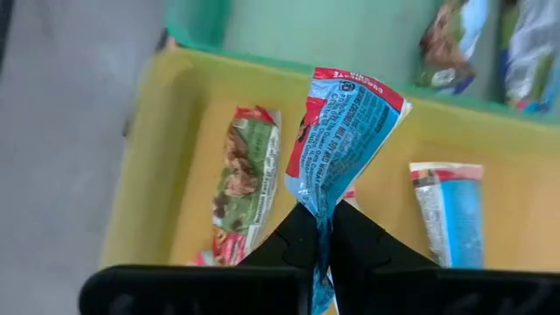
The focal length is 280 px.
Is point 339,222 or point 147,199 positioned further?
point 147,199

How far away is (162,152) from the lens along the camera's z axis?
182mm

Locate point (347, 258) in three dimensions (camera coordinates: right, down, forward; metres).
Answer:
(0.016, 0.024, 0.070)

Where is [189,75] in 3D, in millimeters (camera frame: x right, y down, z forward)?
(-58, -53, 175)

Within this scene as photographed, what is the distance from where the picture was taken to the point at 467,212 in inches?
6.76

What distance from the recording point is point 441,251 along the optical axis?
0.559ft

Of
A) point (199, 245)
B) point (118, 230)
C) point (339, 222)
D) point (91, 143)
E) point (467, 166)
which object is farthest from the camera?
point (91, 143)

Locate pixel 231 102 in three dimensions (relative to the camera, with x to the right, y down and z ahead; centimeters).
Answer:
(-3.9, -4.4, 21.6)

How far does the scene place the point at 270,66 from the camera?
0.148 metres

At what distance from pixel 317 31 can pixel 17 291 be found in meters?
1.013

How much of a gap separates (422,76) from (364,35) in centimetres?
5.1

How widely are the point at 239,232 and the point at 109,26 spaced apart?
0.806 meters

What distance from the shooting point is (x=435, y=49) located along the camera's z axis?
0.612 ft

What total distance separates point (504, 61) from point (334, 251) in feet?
0.635

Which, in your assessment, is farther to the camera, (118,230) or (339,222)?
(118,230)

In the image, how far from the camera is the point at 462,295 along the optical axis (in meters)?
0.035

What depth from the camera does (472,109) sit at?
136 millimetres

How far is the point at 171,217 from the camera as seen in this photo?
0.692ft

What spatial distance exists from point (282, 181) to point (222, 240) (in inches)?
2.27

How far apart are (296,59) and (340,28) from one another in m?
0.039

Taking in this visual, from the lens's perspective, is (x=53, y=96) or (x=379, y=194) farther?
(x=53, y=96)

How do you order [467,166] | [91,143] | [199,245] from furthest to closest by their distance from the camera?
1. [91,143]
2. [199,245]
3. [467,166]

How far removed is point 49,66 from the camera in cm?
74.8
